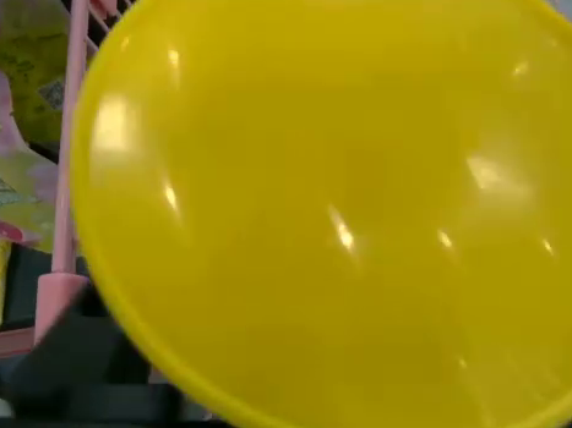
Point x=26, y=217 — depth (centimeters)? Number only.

30.7

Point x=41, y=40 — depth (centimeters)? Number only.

28.3

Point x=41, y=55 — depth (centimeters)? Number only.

29.2

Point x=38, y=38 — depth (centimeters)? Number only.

28.1

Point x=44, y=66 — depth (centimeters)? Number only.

30.2

